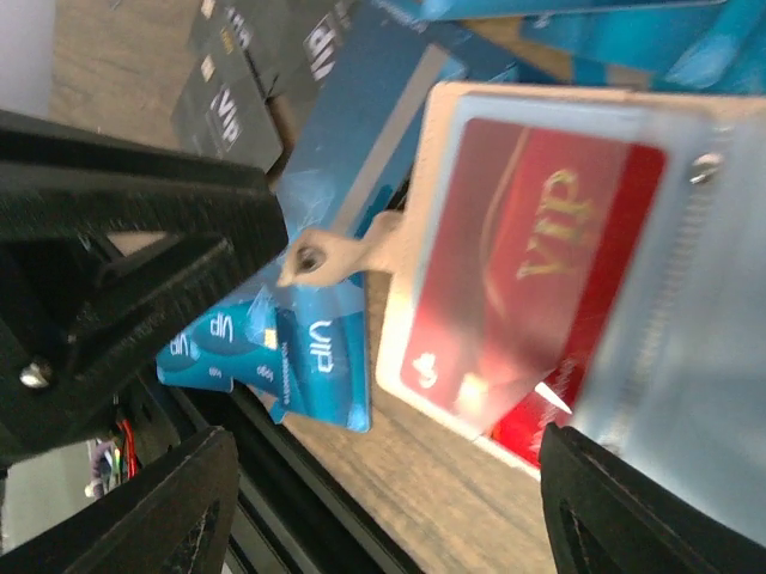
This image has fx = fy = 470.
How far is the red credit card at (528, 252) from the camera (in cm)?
13.0
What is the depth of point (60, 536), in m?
0.06
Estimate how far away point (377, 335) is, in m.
0.17
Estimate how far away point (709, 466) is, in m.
0.10
